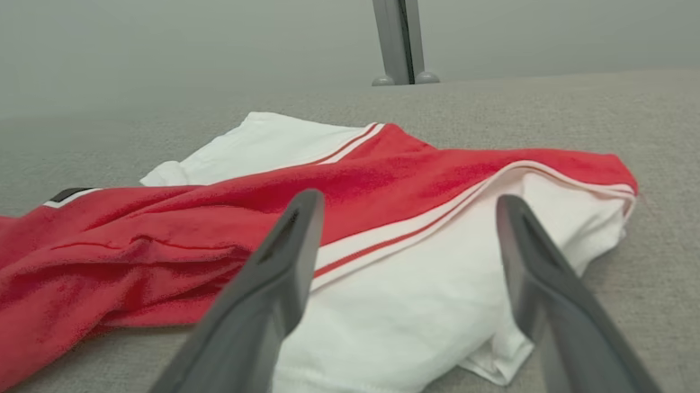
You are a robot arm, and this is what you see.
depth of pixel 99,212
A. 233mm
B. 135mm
A.
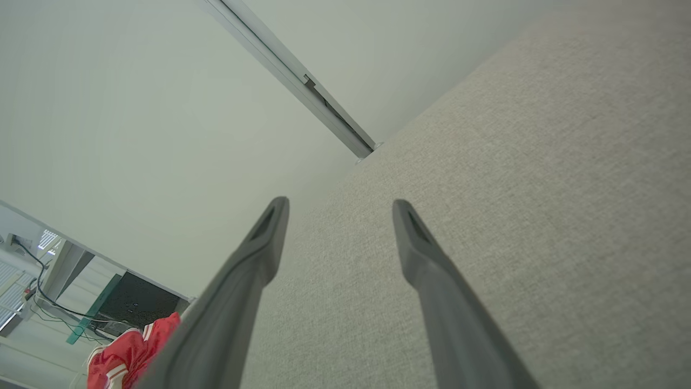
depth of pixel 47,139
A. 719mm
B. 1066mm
A.
